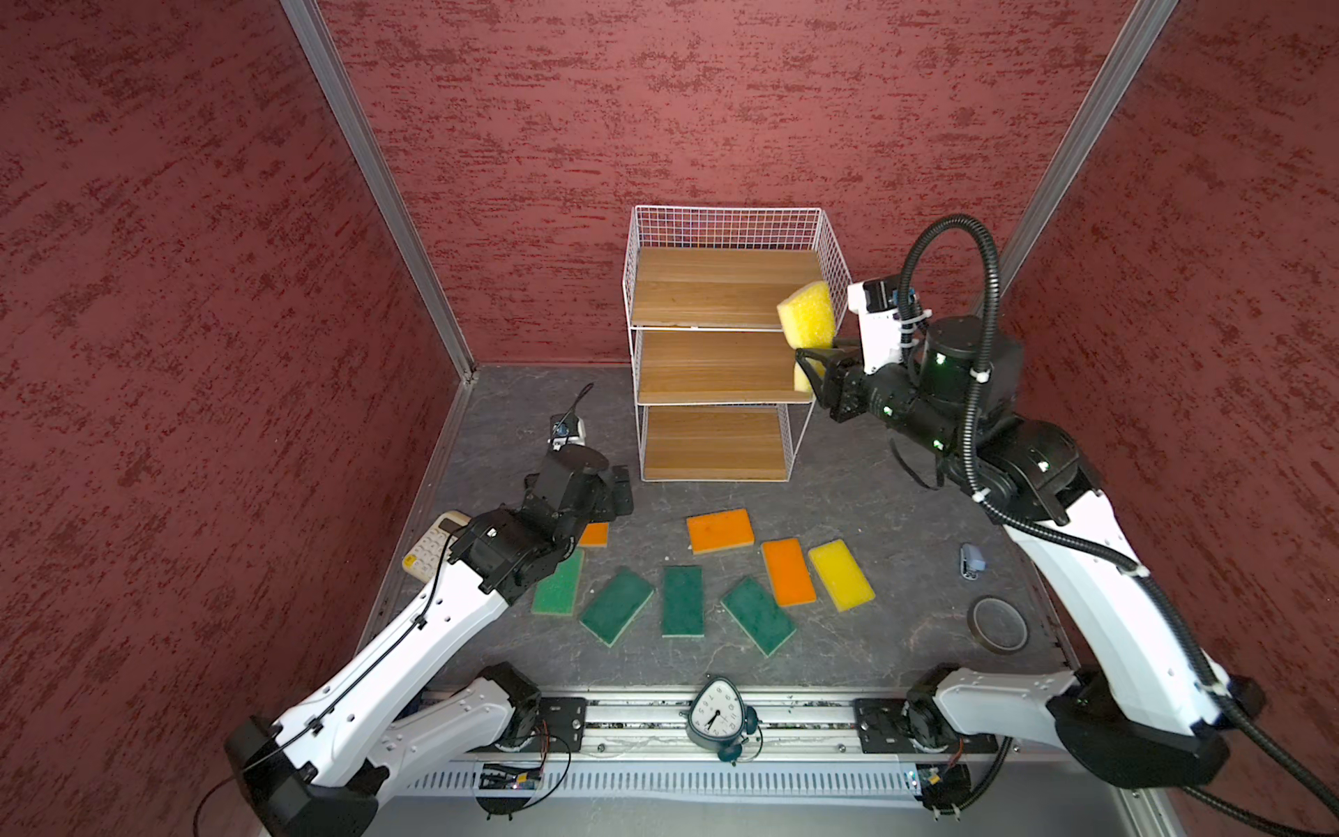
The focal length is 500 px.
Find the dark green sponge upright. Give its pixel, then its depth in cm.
(683, 585), 88.6 cm
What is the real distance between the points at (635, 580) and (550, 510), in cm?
42.5
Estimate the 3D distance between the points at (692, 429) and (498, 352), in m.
0.536
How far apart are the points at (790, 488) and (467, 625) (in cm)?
70.2
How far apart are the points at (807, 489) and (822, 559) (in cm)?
15.8
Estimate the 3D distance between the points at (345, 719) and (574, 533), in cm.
24.0
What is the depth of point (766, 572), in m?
0.908
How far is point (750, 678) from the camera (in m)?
0.807
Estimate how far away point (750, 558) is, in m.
0.931
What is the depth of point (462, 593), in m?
0.461
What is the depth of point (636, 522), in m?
0.979
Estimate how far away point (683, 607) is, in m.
0.860
